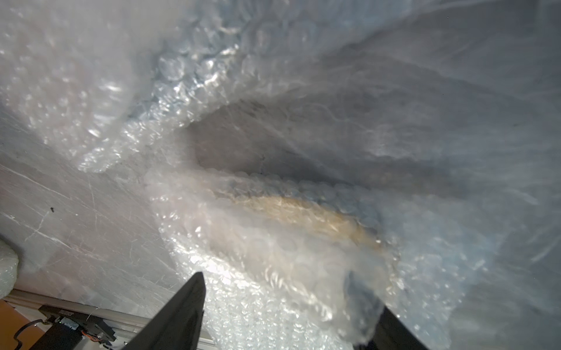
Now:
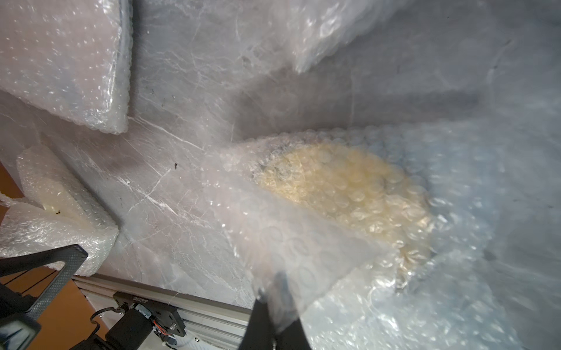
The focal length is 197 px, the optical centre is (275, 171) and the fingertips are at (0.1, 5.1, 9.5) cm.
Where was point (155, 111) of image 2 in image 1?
[12, 161]
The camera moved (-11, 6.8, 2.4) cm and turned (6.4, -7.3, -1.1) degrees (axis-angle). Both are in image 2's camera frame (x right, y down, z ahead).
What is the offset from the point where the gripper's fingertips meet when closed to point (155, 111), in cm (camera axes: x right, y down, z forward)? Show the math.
Same point in image 1: (12, 161)
Lens distortion: small
Corrected for the turn = (12, 161) rotated by (-6.4, 7.3, 1.1) degrees = (72, 179)
Shift in x = 72 - 155 = -83 px
Pixels from centre = 72 - 275 = -203 px
Depth = (focal length · move right - pixels from centre · move ahead) / shift = (197 · (-11) - (-203) · 2.4) / (-83) = (-2167 - (-487.2)) / (-83) = -1679.8 / (-83) = 20.2 cm
Right of the camera ≈ -12.4 cm
Down from the camera ≈ -5.8 cm
From the fingertips = (right, down, depth) - fingertips = (-12.4, -5.8, 20.2) - (0.1, 5.1, 9.5) = (-12.5, -10.9, 10.7) cm
Between the fingers? no
